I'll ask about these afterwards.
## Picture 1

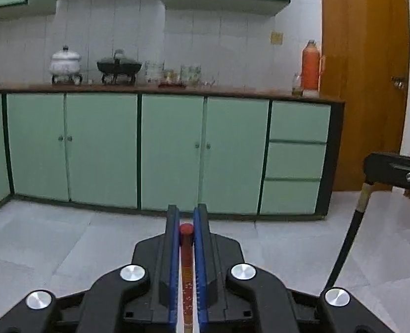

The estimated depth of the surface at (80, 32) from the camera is 2.0 m.
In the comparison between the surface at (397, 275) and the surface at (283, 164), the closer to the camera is the surface at (397, 275).
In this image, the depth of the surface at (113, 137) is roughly 1.7 m.
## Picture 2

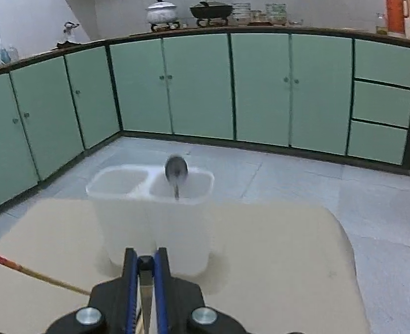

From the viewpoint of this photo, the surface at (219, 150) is 2.0 m away.
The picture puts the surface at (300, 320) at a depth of 0.3 m.
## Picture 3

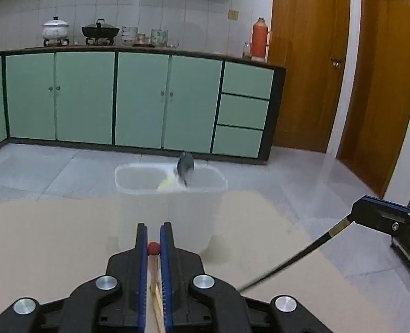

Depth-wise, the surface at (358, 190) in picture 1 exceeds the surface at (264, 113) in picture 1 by 0.7 m.
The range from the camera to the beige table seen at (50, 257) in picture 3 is 0.3 m.
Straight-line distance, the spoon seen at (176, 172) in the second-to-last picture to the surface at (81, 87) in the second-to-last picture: 1.8 m.
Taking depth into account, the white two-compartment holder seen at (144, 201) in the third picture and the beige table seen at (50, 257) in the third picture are 0.2 m apart.
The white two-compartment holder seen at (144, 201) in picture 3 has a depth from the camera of 0.3 m.
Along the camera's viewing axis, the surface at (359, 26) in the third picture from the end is 2.0 m out.
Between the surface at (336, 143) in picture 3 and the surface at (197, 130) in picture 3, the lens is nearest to the surface at (197, 130) in picture 3.
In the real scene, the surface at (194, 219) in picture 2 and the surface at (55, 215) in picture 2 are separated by 0.3 m, point to point.
